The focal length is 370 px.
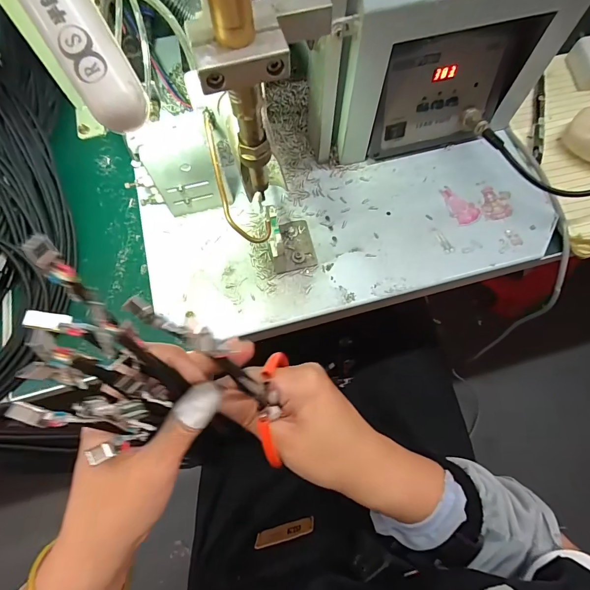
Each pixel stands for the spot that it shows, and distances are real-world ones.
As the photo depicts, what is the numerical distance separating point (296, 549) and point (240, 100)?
36.6 cm

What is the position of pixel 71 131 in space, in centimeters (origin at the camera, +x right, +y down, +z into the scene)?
(-25.3, -18.5, 41.6)

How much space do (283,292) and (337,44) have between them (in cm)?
19.6

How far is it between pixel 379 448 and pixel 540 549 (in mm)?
132

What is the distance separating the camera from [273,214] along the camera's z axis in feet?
1.028

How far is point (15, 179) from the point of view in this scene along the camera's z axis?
1.167 ft

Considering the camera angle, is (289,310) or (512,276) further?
(512,276)

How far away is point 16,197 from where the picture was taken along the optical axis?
1.149ft

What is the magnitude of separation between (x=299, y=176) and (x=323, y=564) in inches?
14.06

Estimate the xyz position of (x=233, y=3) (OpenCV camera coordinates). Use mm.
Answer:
(-24, -115, 144)

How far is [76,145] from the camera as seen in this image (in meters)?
0.412

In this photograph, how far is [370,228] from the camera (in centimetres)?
35.7

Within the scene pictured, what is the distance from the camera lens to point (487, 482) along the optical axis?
0.889ft

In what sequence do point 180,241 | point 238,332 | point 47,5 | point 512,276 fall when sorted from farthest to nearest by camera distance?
point 512,276
point 180,241
point 238,332
point 47,5

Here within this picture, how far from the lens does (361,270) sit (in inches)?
13.48

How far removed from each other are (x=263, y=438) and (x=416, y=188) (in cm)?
28.8

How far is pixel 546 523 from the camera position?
0.871 ft

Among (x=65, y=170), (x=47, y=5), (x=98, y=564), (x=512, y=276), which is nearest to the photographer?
(x=47, y=5)

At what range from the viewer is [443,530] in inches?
9.41

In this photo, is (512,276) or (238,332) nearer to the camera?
(238,332)

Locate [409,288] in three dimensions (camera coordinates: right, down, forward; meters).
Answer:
(0.104, -0.006, 0.334)

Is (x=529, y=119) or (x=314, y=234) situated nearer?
(x=314, y=234)

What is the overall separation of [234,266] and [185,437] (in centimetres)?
17.9
